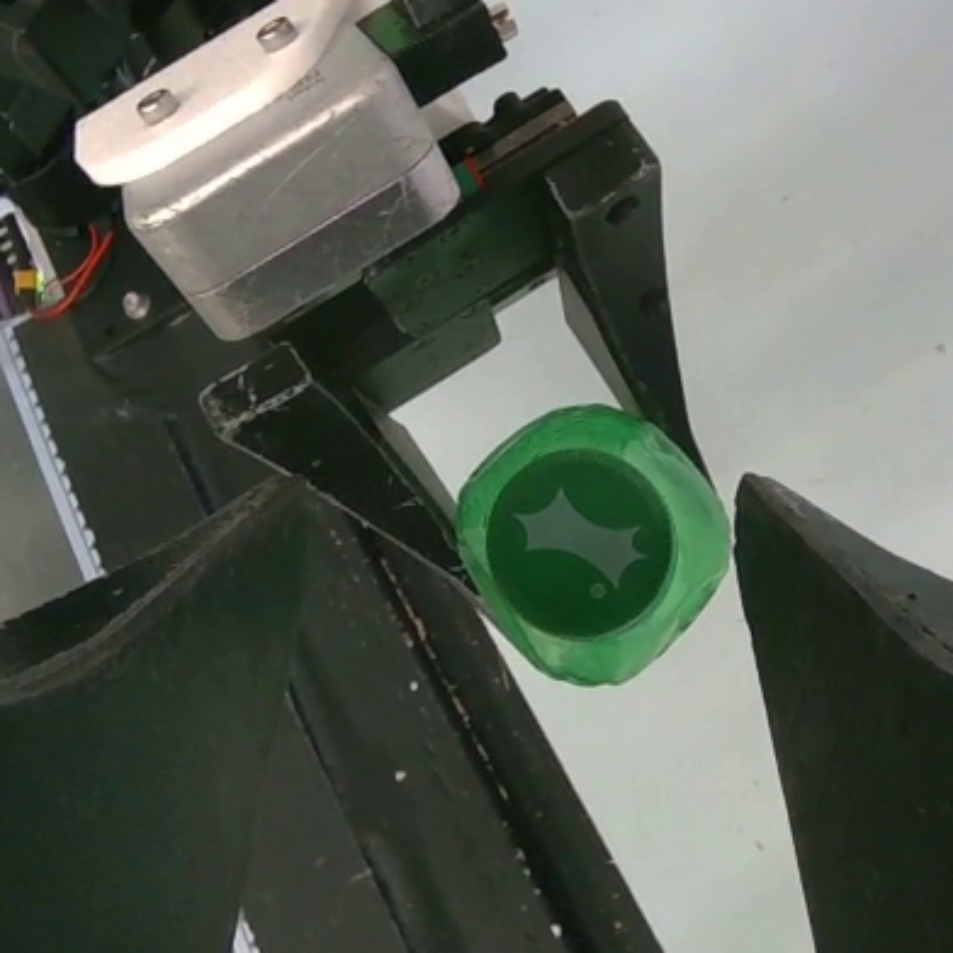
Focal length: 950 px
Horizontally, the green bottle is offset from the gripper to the right.
